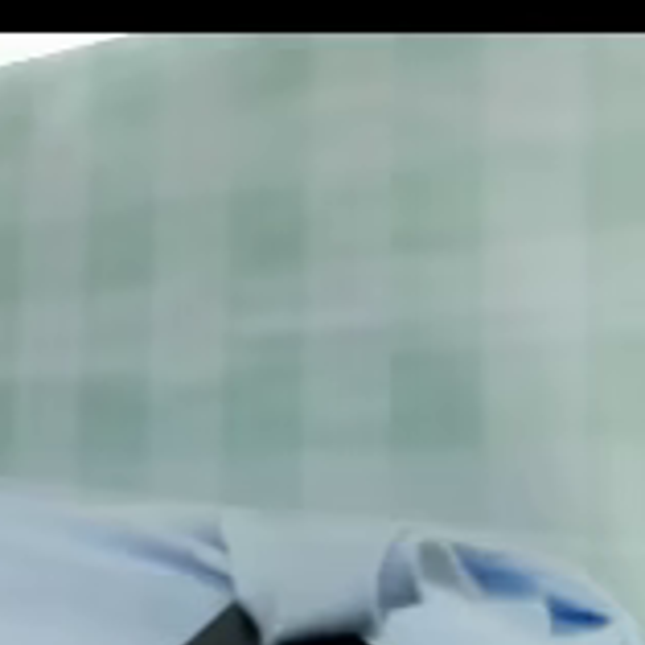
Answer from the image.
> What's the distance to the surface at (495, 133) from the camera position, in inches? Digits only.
16.2
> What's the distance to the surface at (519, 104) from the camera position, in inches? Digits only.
16.2
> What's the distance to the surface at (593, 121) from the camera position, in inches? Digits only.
15.7
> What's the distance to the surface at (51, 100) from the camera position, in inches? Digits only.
19.7
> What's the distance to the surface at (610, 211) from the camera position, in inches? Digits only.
15.3
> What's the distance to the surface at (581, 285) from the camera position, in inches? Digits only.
15.2
